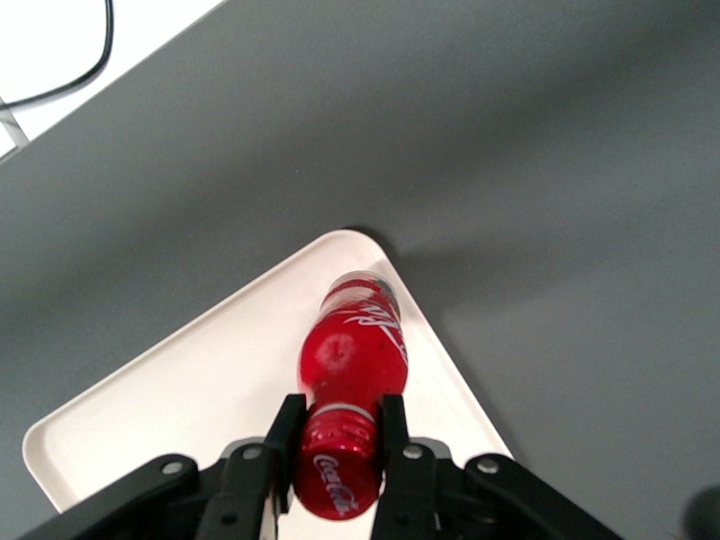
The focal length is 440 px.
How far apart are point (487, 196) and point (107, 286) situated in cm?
31.6

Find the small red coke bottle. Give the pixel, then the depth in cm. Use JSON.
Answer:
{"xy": [354, 352], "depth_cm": 17.3}

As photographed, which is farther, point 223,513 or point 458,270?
point 458,270

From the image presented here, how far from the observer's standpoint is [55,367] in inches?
14.78

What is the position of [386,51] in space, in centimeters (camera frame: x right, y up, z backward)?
(1.5, 15.9, -31.3)

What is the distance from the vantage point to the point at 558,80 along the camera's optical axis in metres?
0.304

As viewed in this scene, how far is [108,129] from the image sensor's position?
341mm

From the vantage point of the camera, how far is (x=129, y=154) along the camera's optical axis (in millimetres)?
342

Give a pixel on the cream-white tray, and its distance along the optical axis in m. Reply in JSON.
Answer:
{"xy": [204, 384], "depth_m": 0.362}

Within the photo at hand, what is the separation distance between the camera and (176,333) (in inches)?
14.07

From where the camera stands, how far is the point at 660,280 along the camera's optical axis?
1.035 feet

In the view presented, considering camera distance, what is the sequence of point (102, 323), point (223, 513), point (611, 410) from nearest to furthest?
point (223, 513) < point (611, 410) < point (102, 323)

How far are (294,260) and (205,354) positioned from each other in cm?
11.1

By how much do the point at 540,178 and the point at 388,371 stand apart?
21.3 cm

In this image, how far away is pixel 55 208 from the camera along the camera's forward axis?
1.162ft

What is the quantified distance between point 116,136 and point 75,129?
0.113ft

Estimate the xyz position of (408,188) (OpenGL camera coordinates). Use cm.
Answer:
(3.2, 6.1, -32.5)

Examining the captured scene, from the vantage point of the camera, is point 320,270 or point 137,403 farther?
point 137,403

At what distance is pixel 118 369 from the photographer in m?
0.368
